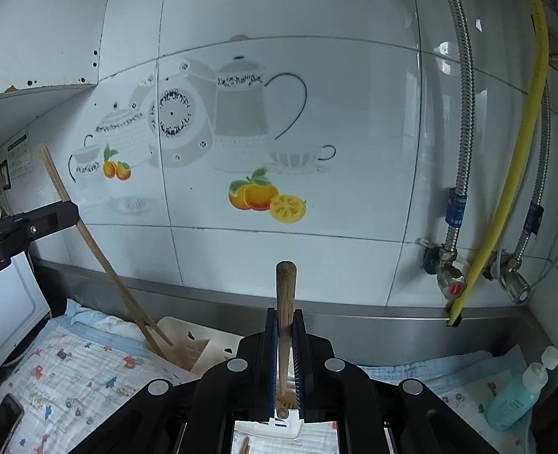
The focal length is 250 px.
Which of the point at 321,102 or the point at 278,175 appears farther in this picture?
the point at 278,175

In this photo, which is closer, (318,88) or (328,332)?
(318,88)

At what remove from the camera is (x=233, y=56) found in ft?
0.83

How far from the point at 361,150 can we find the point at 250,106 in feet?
0.46

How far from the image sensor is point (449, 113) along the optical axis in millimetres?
234

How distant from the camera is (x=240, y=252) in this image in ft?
1.17

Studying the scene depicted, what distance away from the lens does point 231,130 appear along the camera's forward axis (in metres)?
0.29

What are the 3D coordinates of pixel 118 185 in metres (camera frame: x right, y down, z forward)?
(-0.255, -0.073, 0.345)

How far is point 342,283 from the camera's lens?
13.69 inches

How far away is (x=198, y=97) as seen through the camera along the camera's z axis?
0.28m

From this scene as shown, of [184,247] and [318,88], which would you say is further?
[184,247]

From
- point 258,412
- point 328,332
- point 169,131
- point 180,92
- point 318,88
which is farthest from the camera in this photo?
point 328,332

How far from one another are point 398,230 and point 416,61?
21.9cm

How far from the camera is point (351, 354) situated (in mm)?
363

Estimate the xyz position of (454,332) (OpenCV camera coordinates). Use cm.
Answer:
(29.2, 16.7, 31.9)

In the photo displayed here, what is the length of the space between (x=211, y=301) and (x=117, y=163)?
265 millimetres

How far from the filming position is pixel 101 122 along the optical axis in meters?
0.31

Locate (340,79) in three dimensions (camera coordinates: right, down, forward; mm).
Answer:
(68, -169, 248)

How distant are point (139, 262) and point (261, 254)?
8.99 inches

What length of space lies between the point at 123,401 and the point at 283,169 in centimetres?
42.9

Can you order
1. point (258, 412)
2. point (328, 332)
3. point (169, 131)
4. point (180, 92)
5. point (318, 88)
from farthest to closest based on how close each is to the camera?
1. point (328, 332)
2. point (169, 131)
3. point (180, 92)
4. point (318, 88)
5. point (258, 412)

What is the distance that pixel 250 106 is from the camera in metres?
0.28

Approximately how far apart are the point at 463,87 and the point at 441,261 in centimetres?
21.4
